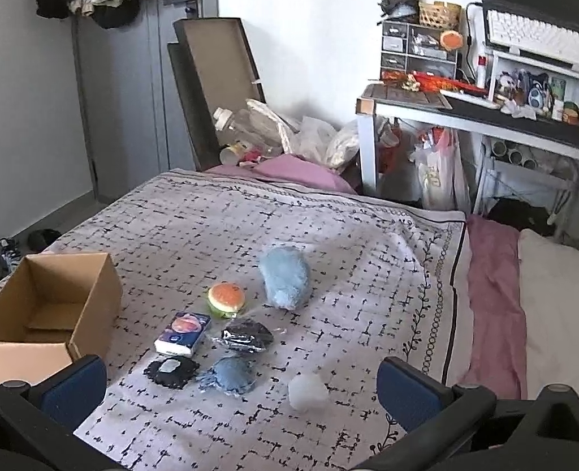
Q1. The tissue pack @ (x=183, y=333) or the cluttered desk @ (x=510, y=109): which one is farther away from the camera?
A1. Between the tissue pack @ (x=183, y=333) and the cluttered desk @ (x=510, y=109), the more distant from the lens is the cluttered desk.

Q2. Find the depth of the watermelon-like ball @ (x=226, y=299). Give it in inches.
A2. The distance from the camera to the watermelon-like ball @ (x=226, y=299) is 23.3 inches.

Q3. between the blue-grey cloth @ (x=230, y=375) and the blue plush @ (x=284, y=276) which is further from camera
A3. Of the blue-grey cloth @ (x=230, y=375) and the blue plush @ (x=284, y=276), the one sitting further away is the blue plush.

Q4. Which is more close to camera, the spot at pixel (x=42, y=56) or the dark pouch @ (x=246, y=338)?
A4. In the comparison between the spot at pixel (x=42, y=56) and the dark pouch @ (x=246, y=338), the closer to the camera is the dark pouch @ (x=246, y=338).

